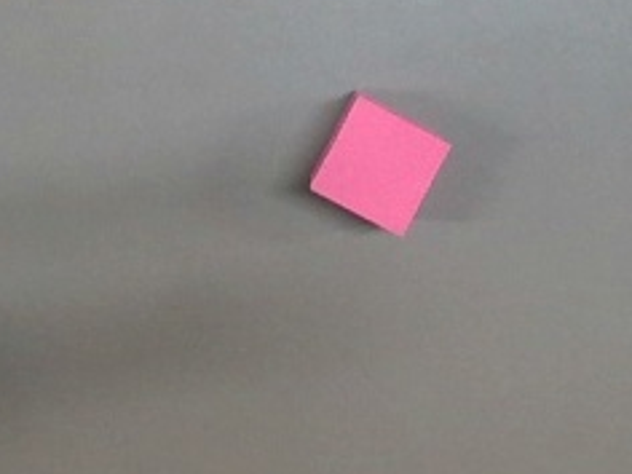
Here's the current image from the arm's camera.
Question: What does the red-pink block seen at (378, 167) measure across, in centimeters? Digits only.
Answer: 5.9

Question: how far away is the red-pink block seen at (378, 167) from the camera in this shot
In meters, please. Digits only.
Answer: 0.584

